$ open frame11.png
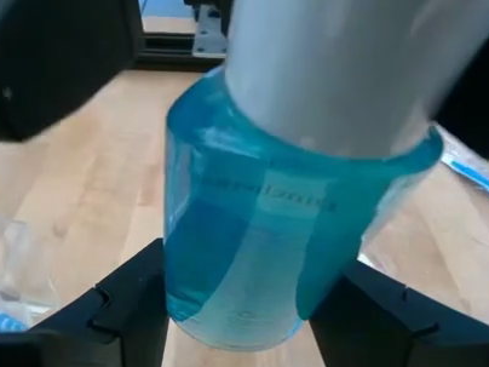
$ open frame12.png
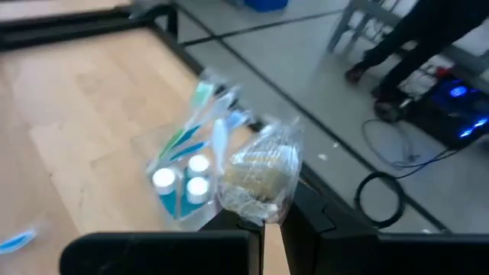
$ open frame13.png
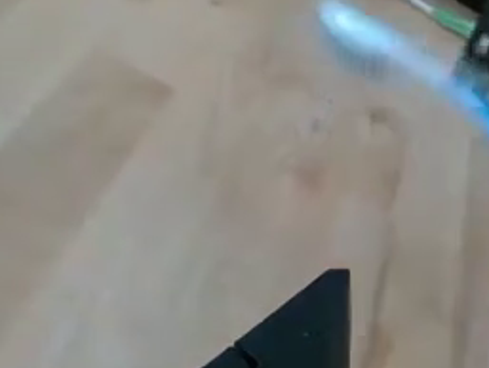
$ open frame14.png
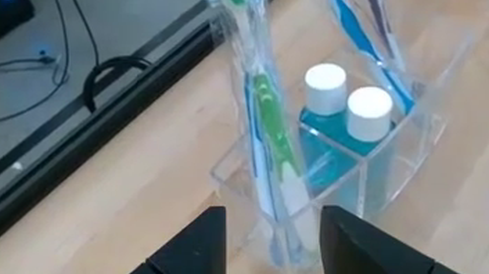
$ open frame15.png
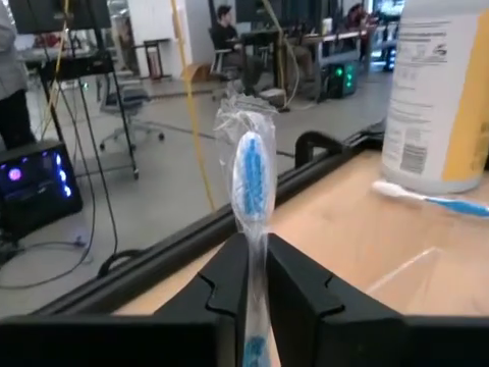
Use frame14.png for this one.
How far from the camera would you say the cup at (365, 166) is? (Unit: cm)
23.5
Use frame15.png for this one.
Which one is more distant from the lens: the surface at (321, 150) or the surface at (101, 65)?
surface at (101, 65)
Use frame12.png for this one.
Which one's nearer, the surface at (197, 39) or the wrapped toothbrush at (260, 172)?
wrapped toothbrush at (260, 172)
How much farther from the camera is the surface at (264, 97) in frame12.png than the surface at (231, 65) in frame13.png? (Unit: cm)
149.8
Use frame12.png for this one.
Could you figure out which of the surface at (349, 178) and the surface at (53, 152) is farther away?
surface at (349, 178)
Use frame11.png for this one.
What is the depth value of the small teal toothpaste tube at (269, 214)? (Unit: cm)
5.8
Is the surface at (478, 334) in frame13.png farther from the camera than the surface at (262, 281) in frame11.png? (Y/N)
Y
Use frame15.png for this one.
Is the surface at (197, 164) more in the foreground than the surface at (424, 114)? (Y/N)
N
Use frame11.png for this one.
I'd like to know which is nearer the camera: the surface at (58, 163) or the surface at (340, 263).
surface at (340, 263)
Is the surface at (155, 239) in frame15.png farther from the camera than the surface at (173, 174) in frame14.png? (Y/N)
Y
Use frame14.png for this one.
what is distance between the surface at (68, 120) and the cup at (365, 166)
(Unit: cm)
164.0
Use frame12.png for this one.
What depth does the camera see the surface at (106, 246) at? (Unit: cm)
3.4
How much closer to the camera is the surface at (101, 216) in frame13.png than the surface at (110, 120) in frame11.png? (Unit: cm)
10.3
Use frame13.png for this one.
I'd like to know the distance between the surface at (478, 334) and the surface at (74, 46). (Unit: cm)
26.0
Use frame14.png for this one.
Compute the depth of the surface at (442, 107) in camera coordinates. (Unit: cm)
34.5
